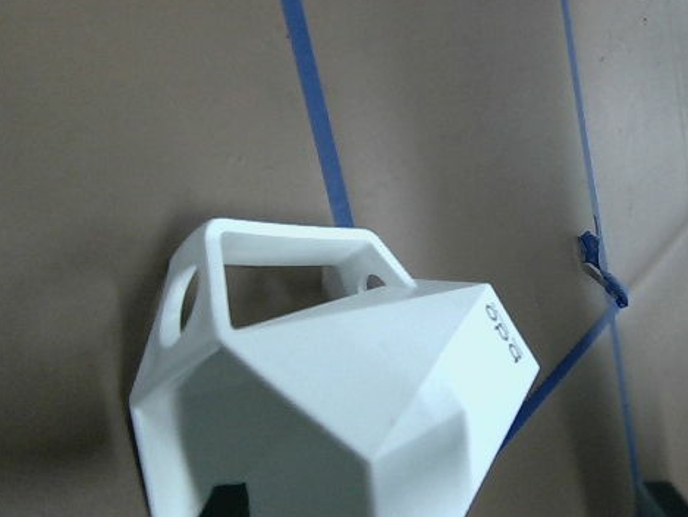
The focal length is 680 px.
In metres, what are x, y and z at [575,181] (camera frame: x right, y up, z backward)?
(0.144, 0.048, -0.411)

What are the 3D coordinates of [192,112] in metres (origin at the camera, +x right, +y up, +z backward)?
(-0.044, 0.043, -0.201)

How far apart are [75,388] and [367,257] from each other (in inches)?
3.82

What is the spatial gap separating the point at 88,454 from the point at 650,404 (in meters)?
0.45

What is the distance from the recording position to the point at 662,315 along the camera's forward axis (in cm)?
53.3

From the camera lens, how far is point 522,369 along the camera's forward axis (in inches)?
8.40

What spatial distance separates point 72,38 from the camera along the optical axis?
0.573 ft

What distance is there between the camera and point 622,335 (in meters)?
0.46

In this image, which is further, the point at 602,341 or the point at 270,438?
the point at 602,341

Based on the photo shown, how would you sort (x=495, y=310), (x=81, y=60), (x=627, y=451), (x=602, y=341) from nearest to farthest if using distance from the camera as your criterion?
(x=81, y=60) → (x=495, y=310) → (x=602, y=341) → (x=627, y=451)

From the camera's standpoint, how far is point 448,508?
16.1cm

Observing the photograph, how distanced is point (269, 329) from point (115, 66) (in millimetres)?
83

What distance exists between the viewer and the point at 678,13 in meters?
0.60

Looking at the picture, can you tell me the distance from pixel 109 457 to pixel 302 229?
0.08 m

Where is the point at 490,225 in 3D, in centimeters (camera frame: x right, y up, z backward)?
(7.2, 1.6, -33.0)

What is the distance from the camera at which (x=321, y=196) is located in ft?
0.79

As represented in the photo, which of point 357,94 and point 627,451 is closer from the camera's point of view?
point 357,94

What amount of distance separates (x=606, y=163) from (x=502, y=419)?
31.2cm

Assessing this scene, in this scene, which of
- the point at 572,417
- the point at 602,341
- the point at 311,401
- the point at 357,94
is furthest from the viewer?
the point at 602,341

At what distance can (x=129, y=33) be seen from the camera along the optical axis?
18.7 centimetres

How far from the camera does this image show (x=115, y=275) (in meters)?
0.18

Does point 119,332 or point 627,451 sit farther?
point 627,451

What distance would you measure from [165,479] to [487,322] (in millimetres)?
102
